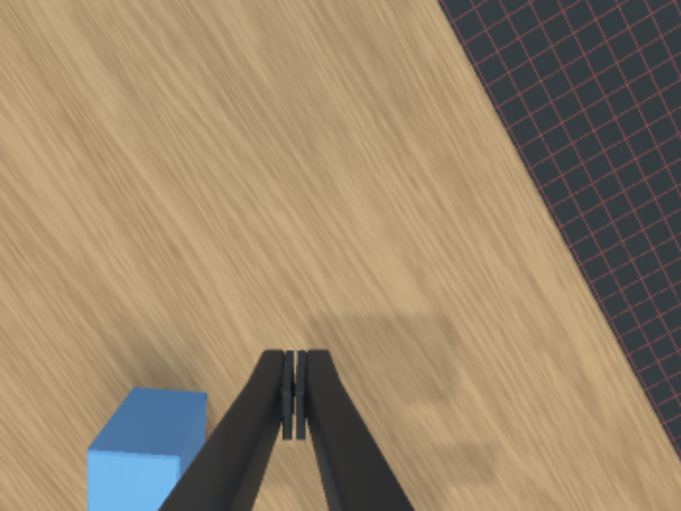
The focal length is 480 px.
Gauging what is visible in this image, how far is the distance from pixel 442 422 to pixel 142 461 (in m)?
0.137

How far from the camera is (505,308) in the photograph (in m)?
0.227

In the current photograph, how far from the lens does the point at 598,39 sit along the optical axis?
101.1cm

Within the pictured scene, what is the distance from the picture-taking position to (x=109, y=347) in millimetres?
217

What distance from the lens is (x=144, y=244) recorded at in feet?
0.685

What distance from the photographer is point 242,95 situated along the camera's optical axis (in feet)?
0.653

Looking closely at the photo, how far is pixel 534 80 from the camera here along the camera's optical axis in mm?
1017

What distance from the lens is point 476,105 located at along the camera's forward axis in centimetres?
20.8

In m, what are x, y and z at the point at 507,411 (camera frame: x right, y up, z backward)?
(0.079, -0.074, -0.238)

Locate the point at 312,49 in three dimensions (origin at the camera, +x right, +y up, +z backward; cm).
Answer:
(-1.2, 8.7, -19.7)

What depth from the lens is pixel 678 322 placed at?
115.2 cm

